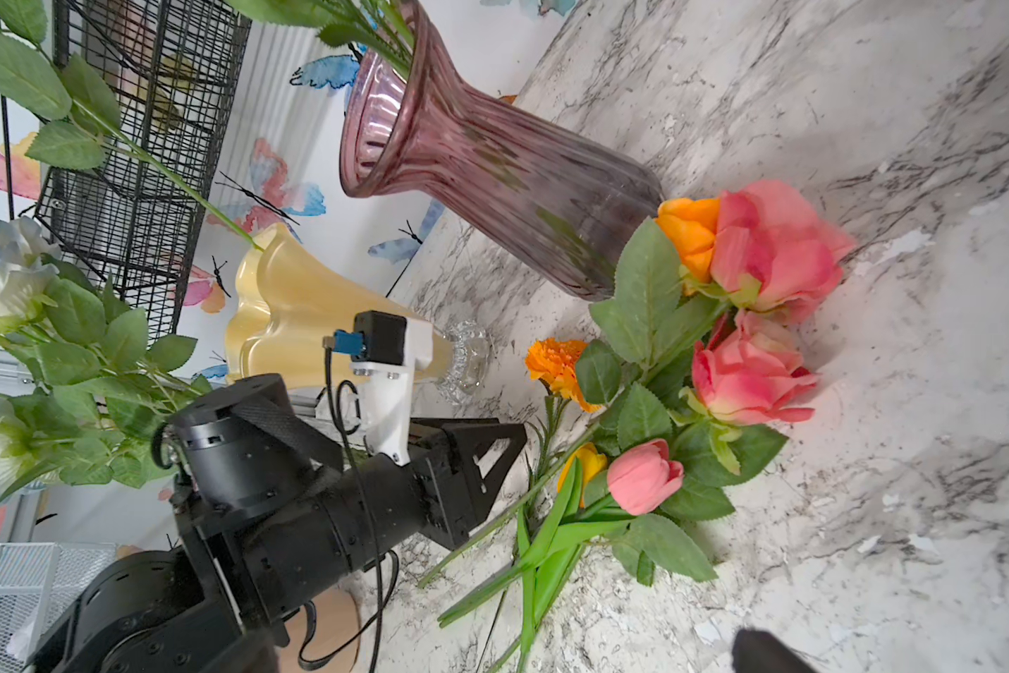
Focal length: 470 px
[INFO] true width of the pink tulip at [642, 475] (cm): 3.9
